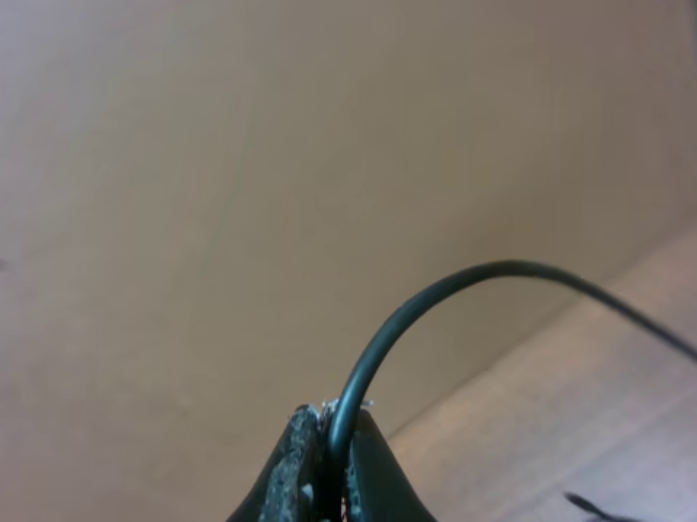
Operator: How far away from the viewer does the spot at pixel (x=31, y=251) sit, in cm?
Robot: 40.1 cm
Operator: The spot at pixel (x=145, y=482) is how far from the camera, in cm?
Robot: 59.4 cm
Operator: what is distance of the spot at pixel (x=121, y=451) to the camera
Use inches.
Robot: 21.9 in
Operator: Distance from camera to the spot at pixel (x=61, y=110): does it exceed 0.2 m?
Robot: Yes
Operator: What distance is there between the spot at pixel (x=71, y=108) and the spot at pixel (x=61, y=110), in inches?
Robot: 0.3 in
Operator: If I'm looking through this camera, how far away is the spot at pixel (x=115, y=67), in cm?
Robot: 34.2 cm
